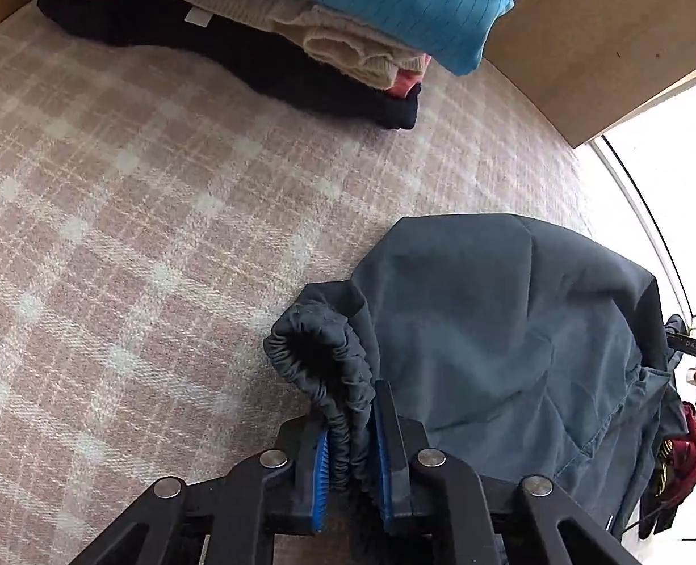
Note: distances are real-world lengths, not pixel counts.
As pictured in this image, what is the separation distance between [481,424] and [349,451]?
0.328ft

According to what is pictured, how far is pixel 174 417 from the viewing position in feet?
0.369

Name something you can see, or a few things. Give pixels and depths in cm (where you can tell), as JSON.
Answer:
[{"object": "table", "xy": [92, 231], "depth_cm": 11.4}, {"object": "dark grey trousers", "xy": [494, 344], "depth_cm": 17.6}, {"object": "wooden panel", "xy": [602, 22]}]

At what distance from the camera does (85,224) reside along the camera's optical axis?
113mm

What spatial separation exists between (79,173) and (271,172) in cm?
9.3

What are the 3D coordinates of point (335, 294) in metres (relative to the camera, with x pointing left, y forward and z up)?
(0.005, 0.149, -0.005)

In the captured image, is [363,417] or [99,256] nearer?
[363,417]

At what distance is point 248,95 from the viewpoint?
0.541 feet

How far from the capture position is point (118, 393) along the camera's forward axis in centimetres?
10.5

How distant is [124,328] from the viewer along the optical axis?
11.2 centimetres

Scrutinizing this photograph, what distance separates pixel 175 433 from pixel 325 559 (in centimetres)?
8.6

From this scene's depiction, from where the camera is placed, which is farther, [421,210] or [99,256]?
[421,210]

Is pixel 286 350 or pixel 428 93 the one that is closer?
pixel 286 350

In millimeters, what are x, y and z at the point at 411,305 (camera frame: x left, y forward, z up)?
(-31, 167, -11)

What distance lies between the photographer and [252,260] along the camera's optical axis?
144mm

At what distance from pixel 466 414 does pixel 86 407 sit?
0.561 ft

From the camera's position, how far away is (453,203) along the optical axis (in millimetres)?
213

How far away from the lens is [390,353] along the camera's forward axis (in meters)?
0.154
